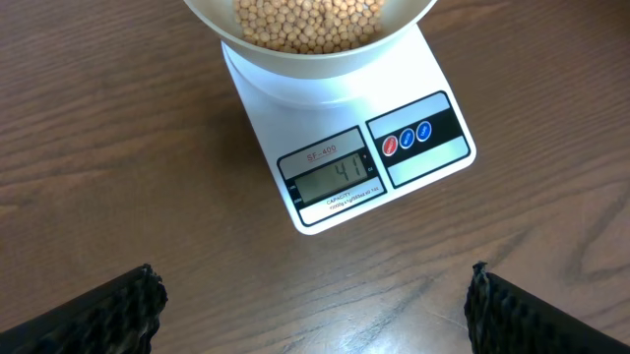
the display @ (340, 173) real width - 0.020 meters
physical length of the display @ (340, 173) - 0.051 meters
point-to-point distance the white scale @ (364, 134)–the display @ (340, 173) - 0.036 meters
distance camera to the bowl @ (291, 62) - 0.167 meters
